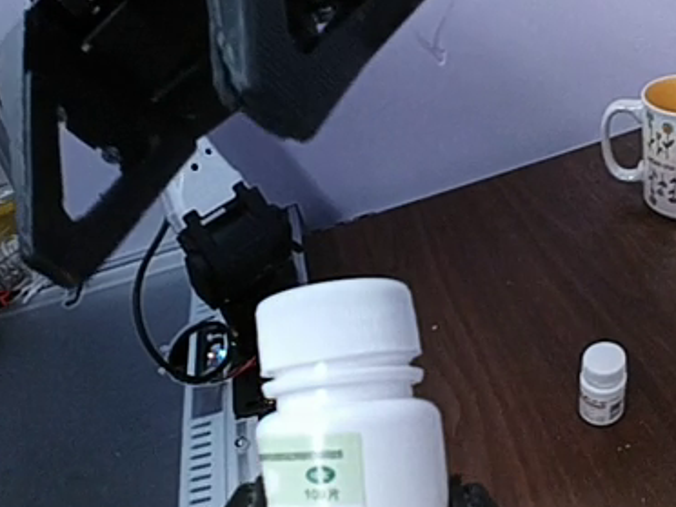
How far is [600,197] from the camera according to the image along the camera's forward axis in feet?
1.99

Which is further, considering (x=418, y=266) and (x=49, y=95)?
(x=418, y=266)

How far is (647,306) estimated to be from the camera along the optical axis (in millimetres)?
474

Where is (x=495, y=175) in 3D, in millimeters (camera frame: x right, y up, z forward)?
(199, 97, 759)

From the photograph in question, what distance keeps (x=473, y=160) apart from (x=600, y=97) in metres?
0.19

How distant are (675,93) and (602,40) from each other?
19.0 centimetres

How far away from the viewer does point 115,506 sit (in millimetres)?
455

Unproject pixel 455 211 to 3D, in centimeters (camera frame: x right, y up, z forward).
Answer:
(12.7, 4.5, 66.1)

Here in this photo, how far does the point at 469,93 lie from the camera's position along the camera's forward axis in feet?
2.28

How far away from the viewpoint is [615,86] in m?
0.71

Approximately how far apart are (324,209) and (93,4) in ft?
1.98

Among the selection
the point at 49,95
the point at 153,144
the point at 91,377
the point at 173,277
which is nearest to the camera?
the point at 49,95

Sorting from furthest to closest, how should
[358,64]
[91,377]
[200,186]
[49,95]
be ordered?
[91,377] > [200,186] > [49,95] > [358,64]

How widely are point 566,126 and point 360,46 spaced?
698 mm

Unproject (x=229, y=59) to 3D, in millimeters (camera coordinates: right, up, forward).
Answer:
(-16, 29, 87)

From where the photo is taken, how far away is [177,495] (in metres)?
0.45

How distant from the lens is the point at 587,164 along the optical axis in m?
0.66

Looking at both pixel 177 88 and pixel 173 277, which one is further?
pixel 173 277

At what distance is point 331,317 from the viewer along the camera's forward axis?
88 millimetres

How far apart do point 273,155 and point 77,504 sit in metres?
0.43

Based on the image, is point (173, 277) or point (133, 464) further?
point (173, 277)

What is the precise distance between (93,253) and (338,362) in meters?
0.07

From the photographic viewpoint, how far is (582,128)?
2.427 ft
